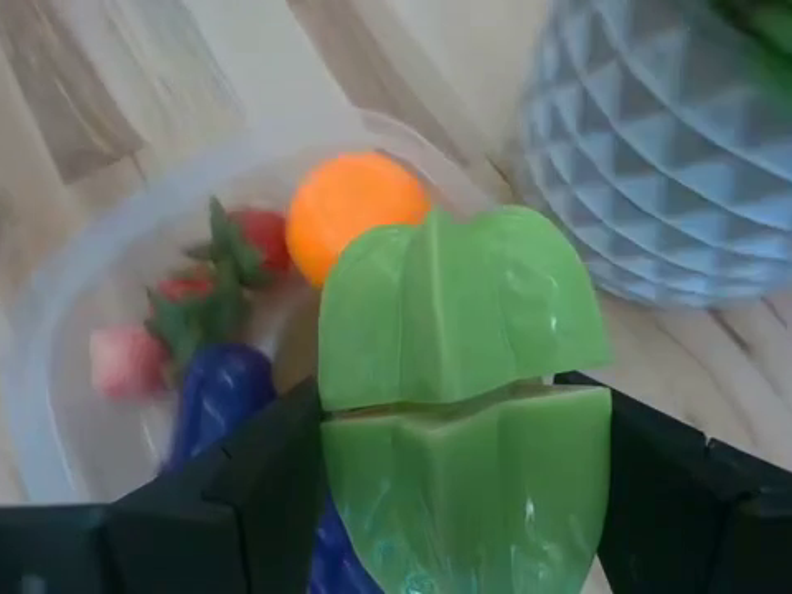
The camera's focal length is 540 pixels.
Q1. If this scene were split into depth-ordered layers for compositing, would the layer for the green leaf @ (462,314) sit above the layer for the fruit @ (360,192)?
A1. yes

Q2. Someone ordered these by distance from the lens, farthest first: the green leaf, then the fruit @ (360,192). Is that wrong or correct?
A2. wrong

